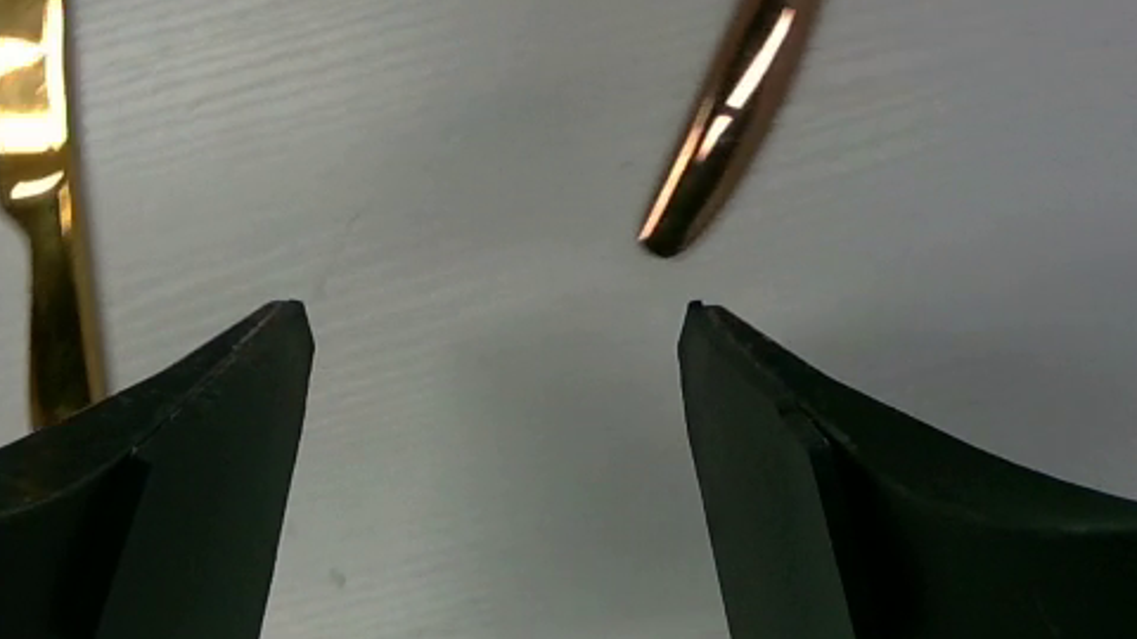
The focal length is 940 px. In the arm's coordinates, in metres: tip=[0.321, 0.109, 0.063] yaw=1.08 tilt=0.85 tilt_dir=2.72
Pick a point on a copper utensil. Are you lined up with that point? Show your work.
Copper utensil: at (782, 34)
Spot straight below the gripper: (516, 284)
Error right in the picture ≈ 0.058 m
Error up in the picture ≈ 0.055 m
Picture right, in the arm's axes = (cos(yaw), sin(yaw)) = (cos(1.08), sin(1.08)) = (0.471, 0.882)
Picture up, in the arm's axes = (-sin(yaw), cos(yaw)) = (-0.882, 0.471)
Move = error right × picture right + error up × picture up = 0.058 × (0.471, 0.882) + 0.055 × (-0.882, 0.471) = (-0.021, 0.077) m
Goal = tip + move = (0.321, 0.109) + (-0.021, 0.077) = (0.300, 0.186) m
Length of the move = √((-0.021)² + 0.077²) = 0.080 m
Lined up (within 0.02 m)? 0.080 ≥ 0.02, so no
